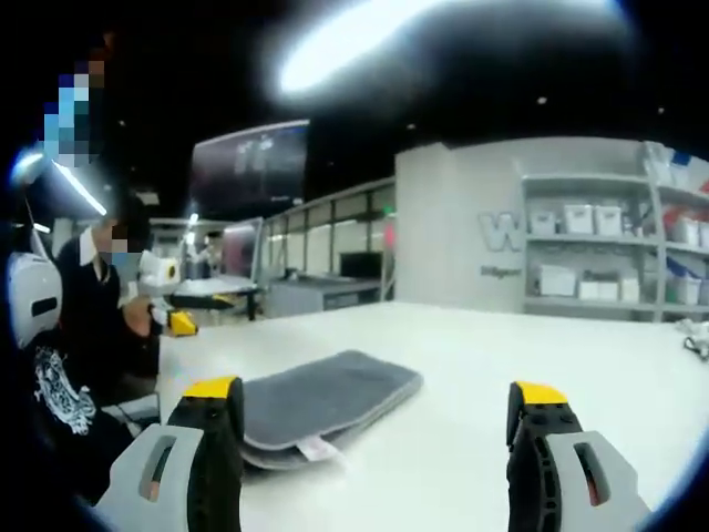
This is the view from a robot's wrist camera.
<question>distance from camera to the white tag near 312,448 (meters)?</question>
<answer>0.18 meters</answer>
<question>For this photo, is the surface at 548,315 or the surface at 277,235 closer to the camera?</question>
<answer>the surface at 548,315</answer>
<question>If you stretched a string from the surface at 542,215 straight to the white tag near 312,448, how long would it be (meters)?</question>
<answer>2.36 meters</answer>
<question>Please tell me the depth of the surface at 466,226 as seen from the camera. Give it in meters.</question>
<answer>2.62 meters</answer>
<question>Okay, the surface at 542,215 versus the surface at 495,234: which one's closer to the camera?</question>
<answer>the surface at 542,215</answer>
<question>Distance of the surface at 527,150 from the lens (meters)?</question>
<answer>2.05 meters</answer>
